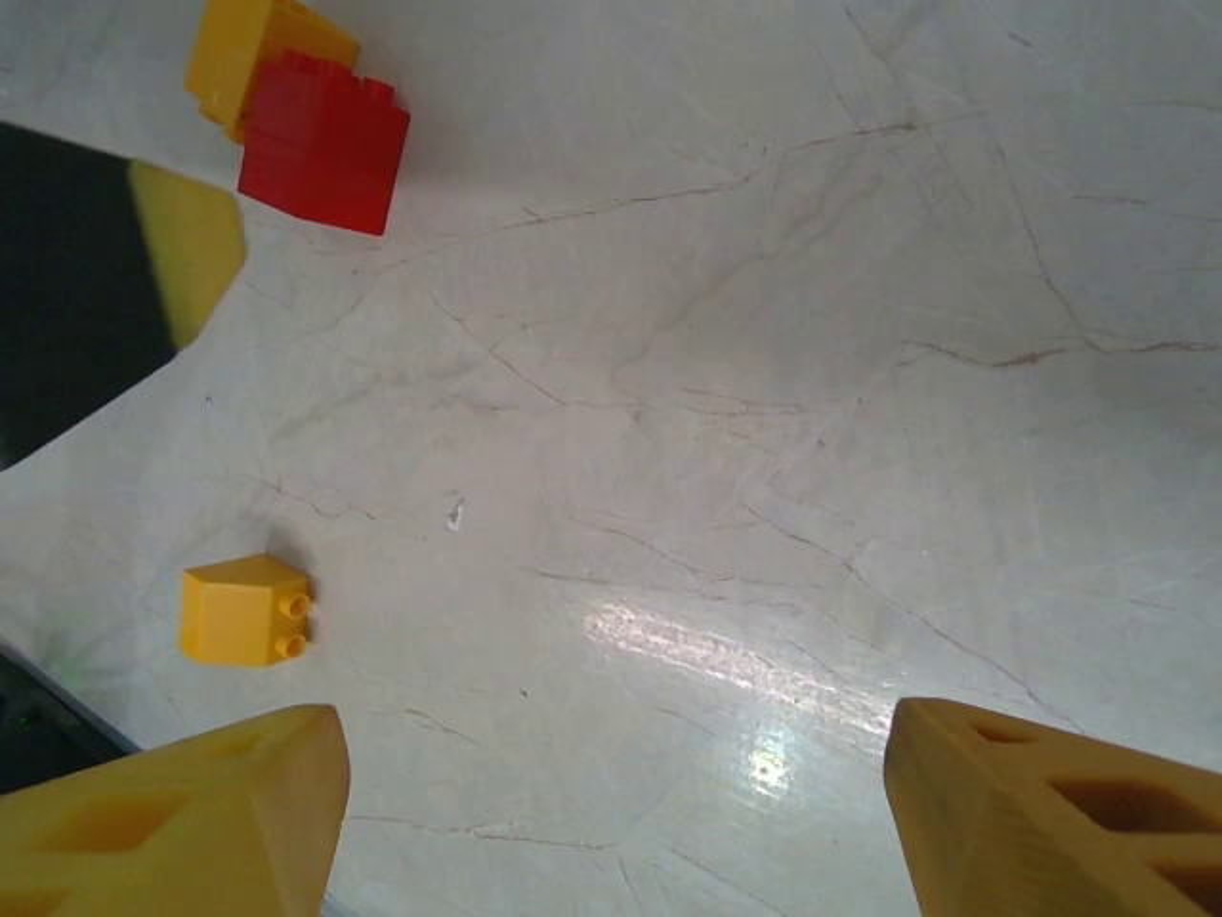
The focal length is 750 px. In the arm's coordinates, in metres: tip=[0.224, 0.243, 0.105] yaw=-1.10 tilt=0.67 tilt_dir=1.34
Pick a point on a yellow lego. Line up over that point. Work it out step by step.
Yellow lego: pixel (249, 602)
Where the gripper would land: (824, 594)
Offset right in the picture ≈ -0.194 m
Offset up in the picture ≈ -0.020 m
Picture right, in the arm's axes = (cos(yaw), sin(yaw)) = (cos(-1.10), sin(-1.10)) = (0.454, -0.891)
Picture up, in the arm's axes = (-sin(yaw), cos(yaw)) = (0.891, 0.454)
Move = offset right · picture right + offset up · picture up = -0.194 · (0.454, -0.891) + (-0.020) · (0.891, 0.454) = (-0.106, 0.164) m
Goal = tip + move = (0.224, 0.243) + (-0.106, 0.164) = (0.118, 0.407) m
Distance to move = √((-0.106)² + 0.164²) = 0.195 m
Lined up to begin with (within 0.02 m)? 0.195 ≥ 0.02, so no
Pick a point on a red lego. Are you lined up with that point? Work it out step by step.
Red lego: pixel (325, 128)
Where the gripper would land: (824, 594)
Offset right in the picture ≈ -0.130 m
Offset up in the picture ≈ 0.124 m
Picture right, in the arm's axes = (cos(yaw), sin(yaw)) = (cos(-1.10), sin(-1.10)) = (0.454, -0.891)
Picture up, in the arm's axes = (-sin(yaw), cos(yaw)) = (0.891, 0.454)
Move = offset right · picture right + offset up · picture up = -0.130 · (0.454, -0.891) + 0.124 · (0.891, 0.454) = (0.051, 0.172) m
Goal = tip + move = (0.224, 0.243) + (0.051, 0.172) = (0.275, 0.415) m
Distance to move = √(0.051² + 0.172²) = 0.179 m
Lined up (within 0.02 m)? 0.179 ≥ 0.02, so no
